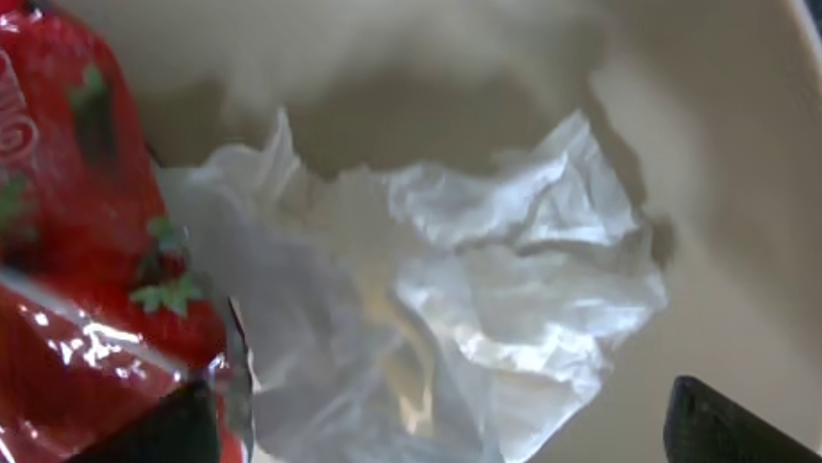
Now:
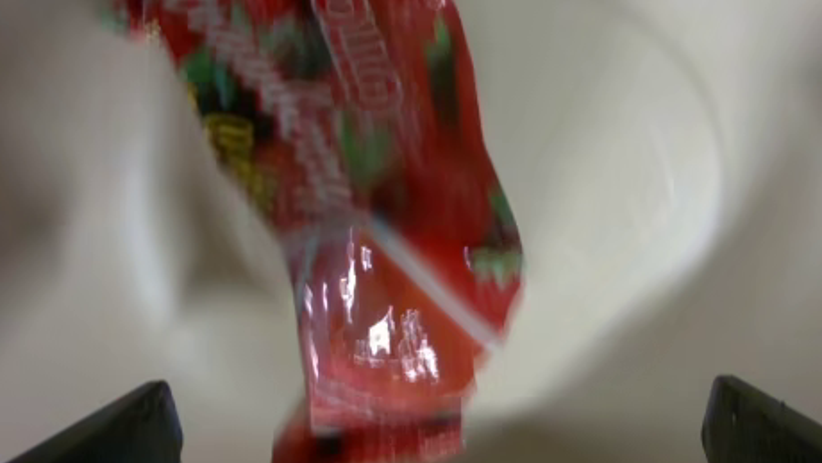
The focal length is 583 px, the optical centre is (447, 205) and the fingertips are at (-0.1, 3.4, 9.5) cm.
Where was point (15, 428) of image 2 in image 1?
out of view
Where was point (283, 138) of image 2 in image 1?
out of view
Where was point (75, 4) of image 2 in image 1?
out of view
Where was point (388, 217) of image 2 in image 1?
[24, 259]
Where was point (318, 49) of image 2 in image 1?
out of view
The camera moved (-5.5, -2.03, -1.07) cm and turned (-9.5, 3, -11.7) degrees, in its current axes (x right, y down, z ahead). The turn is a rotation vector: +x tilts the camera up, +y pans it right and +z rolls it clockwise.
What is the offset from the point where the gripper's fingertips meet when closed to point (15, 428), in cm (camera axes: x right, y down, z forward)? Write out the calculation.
Same point in image 1: out of view, so can't triangulate
Depth ≈ 10.8 cm
Right of the camera = (x − centre x) × depth ÷ focal length = (15 − 447) × 10.8 ÷ 583 = -8.0 cm
Down from the camera = (y − centre y) × depth ÷ focal length = (428 − 205) × 10.8 ÷ 583 = 4.1 cm
From the fingertips = (right, down, depth) − fingertips = (-8.0, 4.1, 10.8) − (-0.1, 3.4, 9.5) = (-7.9, 0.7, 1.3) cm
Between the fingers? no
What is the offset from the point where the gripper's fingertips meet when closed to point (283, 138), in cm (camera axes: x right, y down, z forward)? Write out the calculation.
Same point in image 1: out of view, so can't triangulate
Depth ≈ 8.8 cm
Right of the camera = (x − centre x) × depth ÷ focal length = (283 − 447) × 8.8 ÷ 583 = -2.5 cm
Down from the camera = (y − centre y) × depth ÷ focal length = (138 − 205) × 8.8 ÷ 583 = -1.0 cm
From the fingertips = (right, down, depth) − fingertips = (-2.5, -1.0, 8.8) − (-0.1, 3.4, 9.5) = (-2.4, -4.4, -0.7) cm
Between the fingers? no
